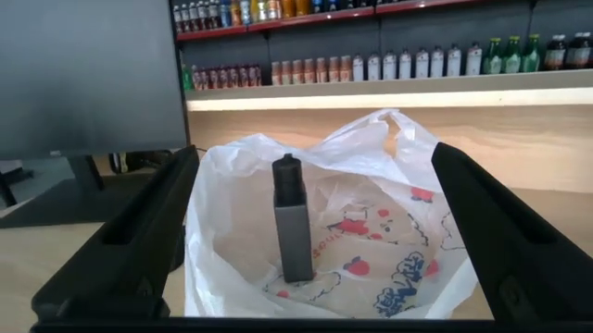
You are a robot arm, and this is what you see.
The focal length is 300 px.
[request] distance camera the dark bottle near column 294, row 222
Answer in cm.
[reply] Approximately 31 centimetres.
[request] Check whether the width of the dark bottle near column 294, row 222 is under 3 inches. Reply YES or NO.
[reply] YES
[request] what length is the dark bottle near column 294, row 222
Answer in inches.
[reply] I make the dark bottle near column 294, row 222 about 6 inches.
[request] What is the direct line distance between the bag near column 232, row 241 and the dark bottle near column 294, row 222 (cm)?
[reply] Roughly 12 centimetres in a straight line.
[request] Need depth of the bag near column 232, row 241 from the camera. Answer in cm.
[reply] Roughly 39 centimetres from the viewpoint.
